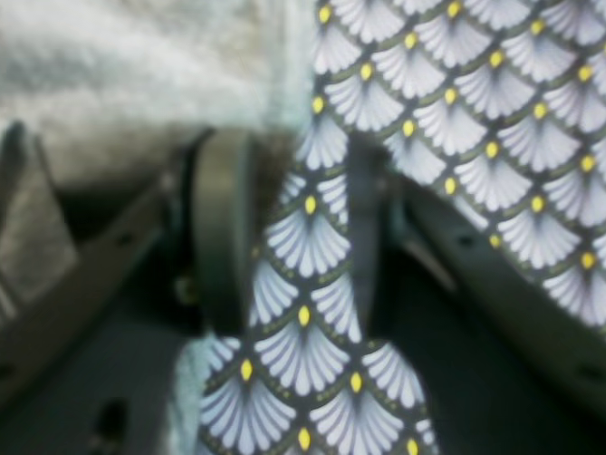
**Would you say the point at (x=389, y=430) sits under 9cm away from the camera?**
No

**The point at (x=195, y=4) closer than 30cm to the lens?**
Yes

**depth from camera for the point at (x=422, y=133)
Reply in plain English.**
Around 19.9cm.

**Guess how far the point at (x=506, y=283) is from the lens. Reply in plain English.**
It's about 7.2cm away.

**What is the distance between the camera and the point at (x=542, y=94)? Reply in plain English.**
It's roughly 21.7cm from the lens.

